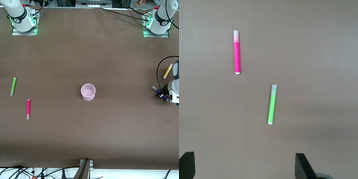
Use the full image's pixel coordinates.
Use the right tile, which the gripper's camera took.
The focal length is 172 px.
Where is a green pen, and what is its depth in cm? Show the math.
Pixel: (272, 104)
Edges: (270, 124), (274, 84)
Size in the image = sqrt((274 - 270)^2 + (124 - 84)^2) = 40 px
Real size ≈ 13.6 cm
Distance from the camera = focal length * real size / size in the image = 172 * 13.6 / 40 = 58.5 cm
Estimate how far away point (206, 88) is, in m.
0.562
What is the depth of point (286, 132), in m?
0.587
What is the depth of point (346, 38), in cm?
52.9
